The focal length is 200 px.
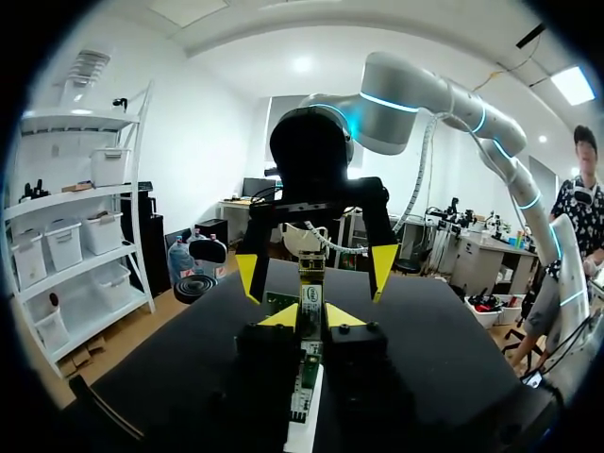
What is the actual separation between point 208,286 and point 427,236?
2465mm

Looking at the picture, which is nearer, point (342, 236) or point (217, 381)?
point (217, 381)

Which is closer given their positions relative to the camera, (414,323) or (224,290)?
(414,323)

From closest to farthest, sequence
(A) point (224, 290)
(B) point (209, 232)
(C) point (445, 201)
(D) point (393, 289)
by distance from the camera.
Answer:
(A) point (224, 290) < (D) point (393, 289) < (B) point (209, 232) < (C) point (445, 201)

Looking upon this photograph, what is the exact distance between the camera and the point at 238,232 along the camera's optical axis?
10.377ft

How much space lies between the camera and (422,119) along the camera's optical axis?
93.66 inches

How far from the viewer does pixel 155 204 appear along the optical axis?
143.8 centimetres

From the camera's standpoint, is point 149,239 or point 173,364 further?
point 149,239

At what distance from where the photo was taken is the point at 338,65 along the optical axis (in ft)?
5.910

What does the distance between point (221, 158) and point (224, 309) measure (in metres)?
2.704

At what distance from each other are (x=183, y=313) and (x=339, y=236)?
211.3 cm

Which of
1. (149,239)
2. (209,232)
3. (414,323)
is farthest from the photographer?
(209,232)

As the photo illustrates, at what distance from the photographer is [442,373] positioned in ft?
0.698

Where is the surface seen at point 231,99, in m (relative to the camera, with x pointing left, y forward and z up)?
(1.197, 2.343, 1.979)

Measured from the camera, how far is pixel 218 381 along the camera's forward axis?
0.196 metres

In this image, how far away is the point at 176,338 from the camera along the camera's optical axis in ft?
0.821

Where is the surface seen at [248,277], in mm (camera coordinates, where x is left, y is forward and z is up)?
(47, 143, -36)

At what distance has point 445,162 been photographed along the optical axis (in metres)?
2.434

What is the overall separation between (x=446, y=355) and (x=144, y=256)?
194.0cm

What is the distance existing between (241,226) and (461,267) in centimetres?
321.2

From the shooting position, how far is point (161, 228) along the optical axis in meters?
1.393

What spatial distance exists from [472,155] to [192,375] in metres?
3.705

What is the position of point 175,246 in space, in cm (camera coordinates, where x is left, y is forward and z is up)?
(131.0, 158.6, -15.5)
